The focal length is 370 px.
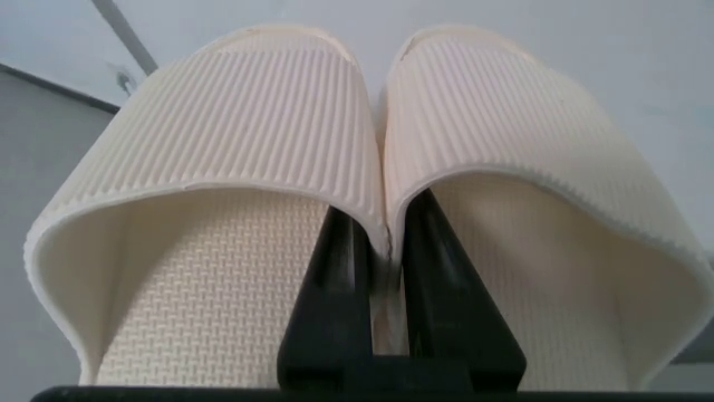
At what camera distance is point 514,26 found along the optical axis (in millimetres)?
434

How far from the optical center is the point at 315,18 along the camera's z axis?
546 millimetres

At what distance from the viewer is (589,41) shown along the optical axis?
0.414m
